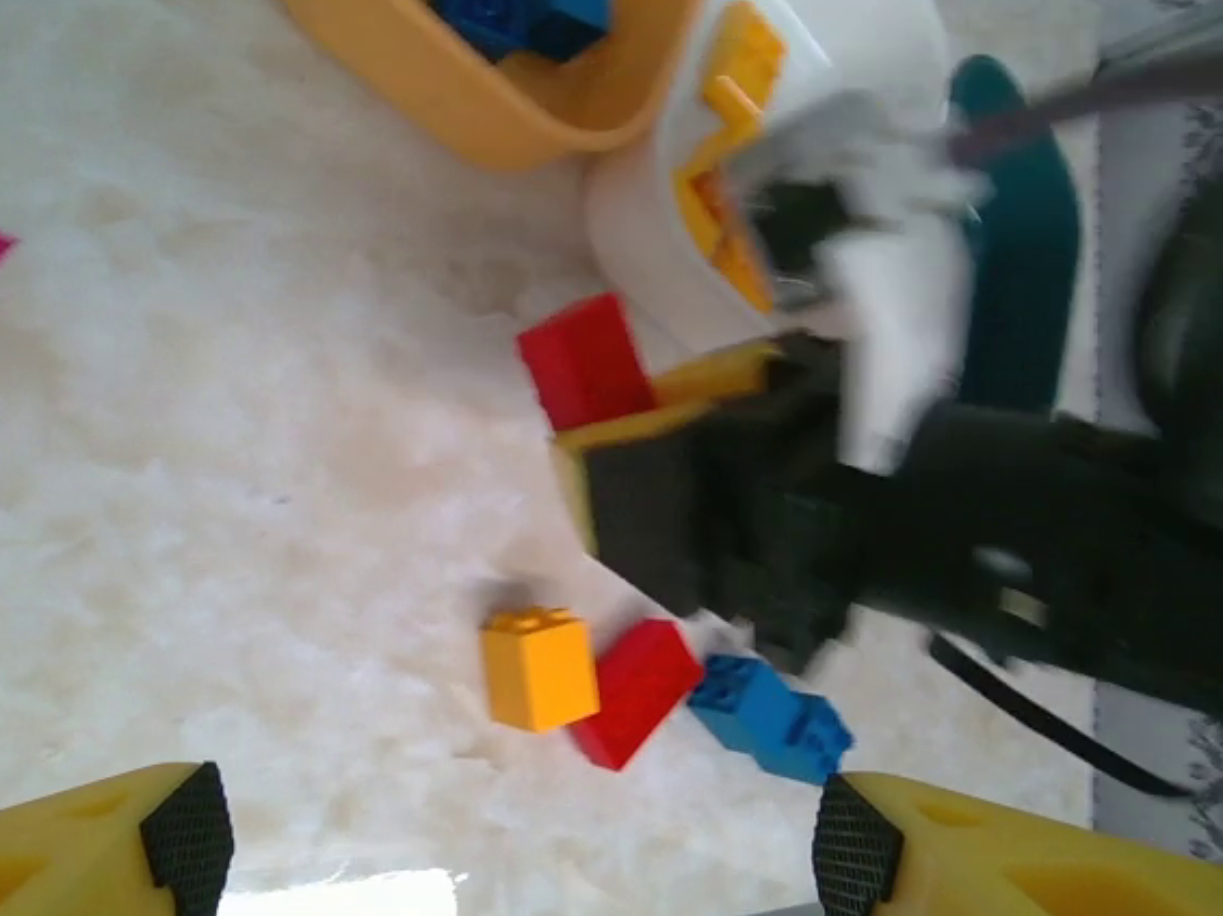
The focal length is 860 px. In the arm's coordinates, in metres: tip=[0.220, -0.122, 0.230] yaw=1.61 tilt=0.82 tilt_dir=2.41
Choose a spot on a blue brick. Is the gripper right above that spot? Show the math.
Blue brick: at (576, 27)
Spot straight below the gripper: (109, 658)
Offset right in the image ≈ 0.158 m
Offset up in the image ≈ 0.253 m
Image right, in the arm's axes = (cos(yaw), sin(yaw)) = (cos(1.61), sin(1.61)) = (-0.039, 0.999)
Image up, in the arm's axes = (-sin(yaw), cos(yaw)) = (-0.999, -0.039)
Move = offset right × image right + offset up × image up = 0.158 × (-0.039, 0.999) + 0.253 × (-0.999, -0.039) = (-0.259, 0.148) m
New position = tip + move = (0.220, -0.122) + (-0.259, 0.148) = (-0.039, 0.026) m
Length of the move = √((-0.259)² + 0.148²) = 0.298 m
Lined up (within 0.02 m)? 0.298 ≥ 0.02, so no
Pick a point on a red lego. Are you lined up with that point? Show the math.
Red lego: at (648, 670)
Spot straight below the gripper: (109, 658)
Offset right in the image ≈ 0.210 m
Offset up in the image ≈ -0.013 m
Image right, in the arm's axes = (cos(yaw), sin(yaw)) = (cos(1.61), sin(1.61)) = (-0.039, 0.999)
Image up, in the arm's axes = (-sin(yaw), cos(yaw)) = (-0.999, -0.039)
Move = offset right × image right + offset up × image up = 0.210 × (-0.039, 0.999) + (-0.013) × (-0.999, -0.039) = (0.005, 0.210) m
New position = tip + move = (0.220, -0.122) + (0.005, 0.210) = (0.225, 0.088) m
Length of the move = √(0.005² + 0.210²) = 0.210 m
Lined up (within 0.02 m)? 0.210 ≥ 0.02, so no
